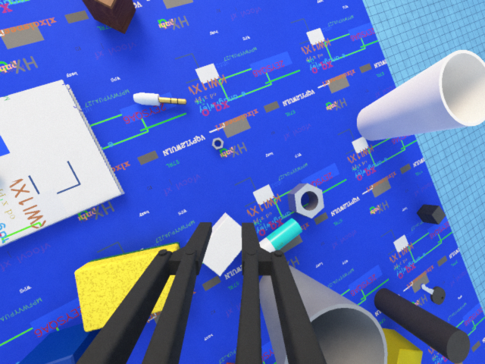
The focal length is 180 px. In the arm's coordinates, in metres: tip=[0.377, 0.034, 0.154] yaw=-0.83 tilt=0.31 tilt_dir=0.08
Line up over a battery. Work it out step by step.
Battery: pixel (281, 236)
Spot straight below the gripper: (218, 212)
Gap right in the picture ≈ 0.074 m
Gap up in the picture ≈ -0.026 m
Picture right, in the arm's axes = (cos(yaw), sin(yaw)) = (cos(-0.83), sin(-0.83)) = (0.675, -0.738)
Picture up, in the arm's axes = (-sin(yaw), cos(yaw)) = (0.738, 0.675)
Move = gap right × picture right + gap up × picture up = 0.074 × (0.675, -0.738) + (-0.026) × (0.738, 0.675) = (0.031, -0.072) m
Goal = tip + move = (0.377, 0.034) + (0.031, -0.072) = (0.408, -0.038) m
Length of the move = √(0.031² + (-0.072)²) = 0.078 m
Already lined up (within 0.02 m)? 0.078 ≥ 0.02, so no
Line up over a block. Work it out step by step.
Block: pixel (223, 244)
Spot straight below the gripper: (218, 212)
Gap right in the picture ≈ 0.004 m
Gap up in the picture ≈ -0.030 m
Picture right, in the arm's axes = (cos(yaw), sin(yaw)) = (cos(-0.83), sin(-0.83)) = (0.675, -0.738)
Picture up, in the arm's axes = (-sin(yaw), cos(yaw)) = (0.738, 0.675)
Move = gap right × picture right + gap up × picture up = 0.004 × (0.675, -0.738) + (-0.030) × (0.738, 0.675) = (-0.019, -0.023) m
Goal = tip + move = (0.377, 0.034) + (-0.019, -0.023) = (0.358, 0.011) m
Length of the move = √((-0.019)² + (-0.023)²) = 0.030 m
Already lined up (within 0.02 m)? 0.030 ≥ 0.02, so no
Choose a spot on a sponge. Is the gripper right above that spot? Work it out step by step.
Sponge: pixel (114, 283)
Spot straight below the gripper: (218, 212)
Gap right in the picture ≈ -0.101 m
Gap up in the picture ≈ -0.063 m
Picture right, in the arm's axes = (cos(yaw), sin(yaw)) = (cos(-0.83), sin(-0.83)) = (0.675, -0.738)
Picture up, in the arm's axes = (-sin(yaw), cos(yaw)) = (0.738, 0.675)
Move = gap right × picture right + gap up × picture up = -0.101 × (0.675, -0.738) + (-0.063) × (0.738, 0.675) = (-0.115, 0.032) m
Goal = tip + move = (0.377, 0.034) + (-0.115, 0.032) = (0.262, 0.066) m
Length of the move = √((-0.115)² + 0.032²) = 0.119 m
Lined up (within 0.02 m)? 0.119 ≥ 0.02, so no
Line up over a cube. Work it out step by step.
Cube: pixel (112, 12)
Spot straight below the gripper: (218, 212)
Gap right in the picture ≈ -0.110 m
Gap up in the picture ≈ 0.204 m
Picture right, in the arm's axes = (cos(yaw), sin(yaw)) = (cos(-0.83), sin(-0.83)) = (0.675, -0.738)
Picture up, in the arm's axes = (-sin(yaw), cos(yaw)) = (0.738, 0.675)
Move = gap right × picture right + gap up × picture up = -0.110 × (0.675, -0.738) + 0.204 × (0.738, 0.675) = (0.076, 0.219) m
Goal = tip + move = (0.377, 0.034) + (0.076, 0.219) = (0.453, 0.253) m
Length of the move = √(0.076² + 0.219²) = 0.232 m
Already lined up (within 0.02 m)? 0.232 ≥ 0.02, so no
